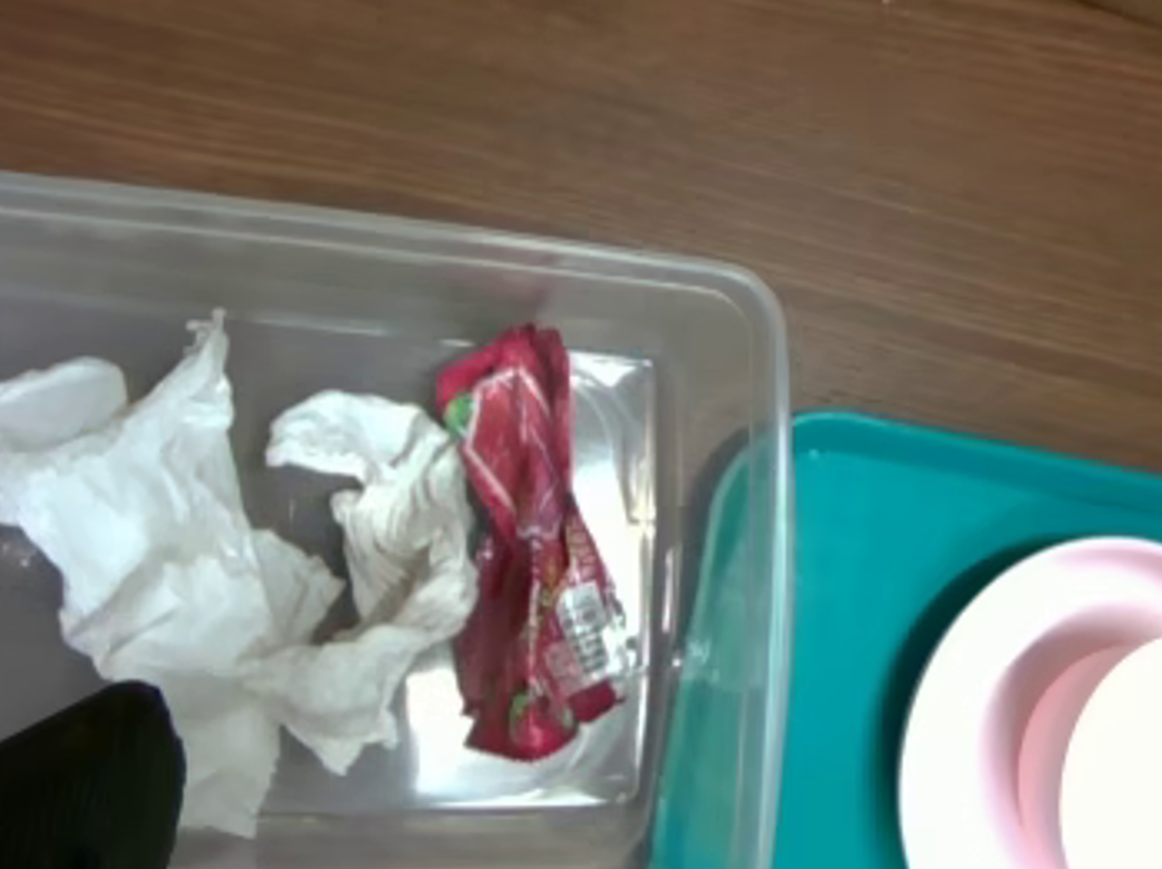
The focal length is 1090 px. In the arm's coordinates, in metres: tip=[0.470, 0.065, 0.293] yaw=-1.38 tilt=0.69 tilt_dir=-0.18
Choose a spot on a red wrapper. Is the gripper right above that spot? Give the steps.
Red wrapper: pixel (524, 544)
Going straight down, the gripper lands at: (465, 606)
Error right in the image ~ 0.018 m
Error up in the image ~ 0.019 m
Image right, in the arm's axes = (cos(yaw), sin(yaw)) = (cos(-1.38), sin(-1.38)) = (0.190, -0.982)
Image up, in the arm's axes = (-sin(yaw), cos(yaw)) = (0.982, 0.190)
Move = error right * image right + error up * image up = 0.018 * (0.190, -0.982) + 0.019 * (0.982, 0.190) = (0.022, -0.014) m
New position = tip + move = (0.470, 0.065) + (0.022, -0.014) = (0.492, 0.051) m
Length of the move = sqrt(0.022**2 + (-0.014)**2) = 0.026 m
Lined up (within 0.02 m)? 0.026 >= 0.02, so no
